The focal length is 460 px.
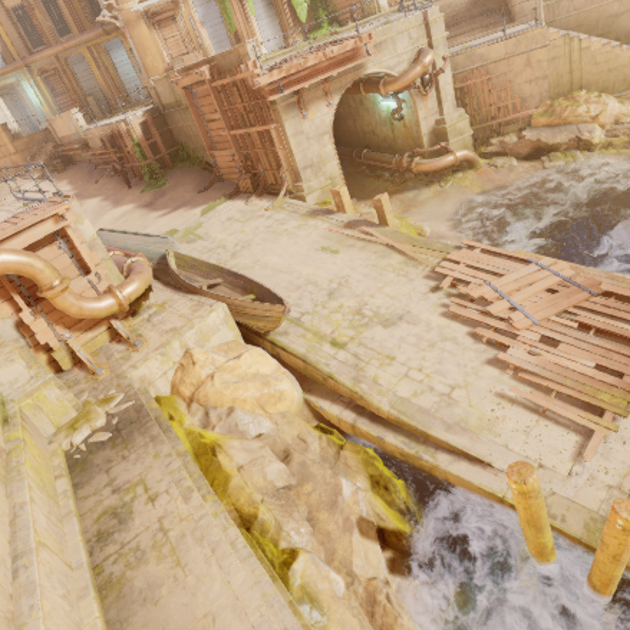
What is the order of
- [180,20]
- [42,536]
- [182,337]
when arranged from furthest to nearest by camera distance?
[180,20], [182,337], [42,536]

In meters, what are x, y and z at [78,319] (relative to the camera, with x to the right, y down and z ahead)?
(-5.65, 0.08, 10.76)

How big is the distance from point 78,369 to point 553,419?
1029 centimetres

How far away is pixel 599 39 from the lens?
1769cm

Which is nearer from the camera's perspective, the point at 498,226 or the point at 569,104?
the point at 498,226

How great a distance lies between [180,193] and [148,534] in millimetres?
17128

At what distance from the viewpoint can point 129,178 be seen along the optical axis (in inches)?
908

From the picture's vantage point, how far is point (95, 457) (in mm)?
7997

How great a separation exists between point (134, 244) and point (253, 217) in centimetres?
452

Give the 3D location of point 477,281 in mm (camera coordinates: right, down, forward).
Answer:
(4154, -877, 11935)

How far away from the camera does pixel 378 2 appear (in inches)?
953

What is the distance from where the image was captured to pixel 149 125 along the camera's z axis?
2084 centimetres

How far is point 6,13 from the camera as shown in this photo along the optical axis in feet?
94.6

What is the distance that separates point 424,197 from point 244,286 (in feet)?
32.5

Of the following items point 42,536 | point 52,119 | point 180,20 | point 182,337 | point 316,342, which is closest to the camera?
point 42,536

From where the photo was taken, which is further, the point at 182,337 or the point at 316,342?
the point at 316,342

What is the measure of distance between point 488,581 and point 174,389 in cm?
726

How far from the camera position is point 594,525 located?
7.28 metres

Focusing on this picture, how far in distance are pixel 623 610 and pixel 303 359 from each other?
715 centimetres

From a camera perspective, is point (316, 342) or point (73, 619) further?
point (316, 342)

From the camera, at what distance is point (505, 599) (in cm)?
778

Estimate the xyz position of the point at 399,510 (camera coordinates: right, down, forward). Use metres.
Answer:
(1.56, 3.60, 8.74)

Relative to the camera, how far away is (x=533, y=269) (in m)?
11.8
